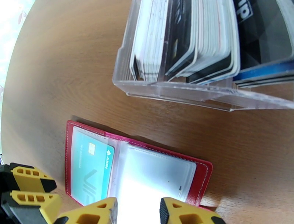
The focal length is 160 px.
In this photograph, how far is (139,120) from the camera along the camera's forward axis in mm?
135

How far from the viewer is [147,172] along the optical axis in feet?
0.426

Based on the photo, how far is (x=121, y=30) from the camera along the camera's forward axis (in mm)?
141

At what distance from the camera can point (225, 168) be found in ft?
0.351

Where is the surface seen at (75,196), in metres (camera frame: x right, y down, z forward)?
(-0.091, 0.097, 0.170)

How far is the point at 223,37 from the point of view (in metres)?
0.047

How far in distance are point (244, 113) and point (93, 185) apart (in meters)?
0.162

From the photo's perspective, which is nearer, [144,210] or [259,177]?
[259,177]

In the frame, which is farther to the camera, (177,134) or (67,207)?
(67,207)

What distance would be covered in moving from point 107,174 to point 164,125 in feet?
0.246

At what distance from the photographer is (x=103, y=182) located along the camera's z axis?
0.485 ft

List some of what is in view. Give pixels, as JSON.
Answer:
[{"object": "clear stand", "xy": [176, 90]}]

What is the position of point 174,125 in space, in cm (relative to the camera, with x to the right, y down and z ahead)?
(2.3, 0.3, 12.4)

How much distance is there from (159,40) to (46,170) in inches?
9.73

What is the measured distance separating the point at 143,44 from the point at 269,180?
0.140m

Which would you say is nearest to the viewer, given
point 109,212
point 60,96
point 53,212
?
point 109,212

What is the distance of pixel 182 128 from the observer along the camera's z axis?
4.76 inches

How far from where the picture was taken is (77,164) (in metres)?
0.163
